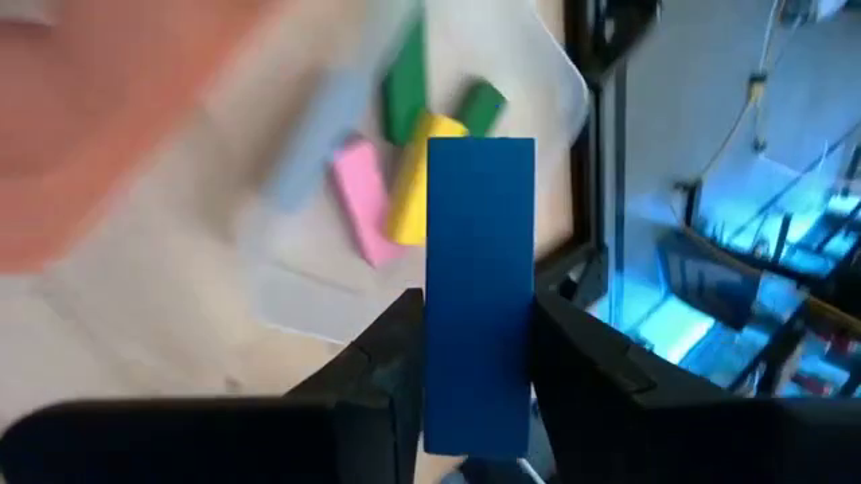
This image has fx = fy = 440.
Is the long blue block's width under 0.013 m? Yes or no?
No
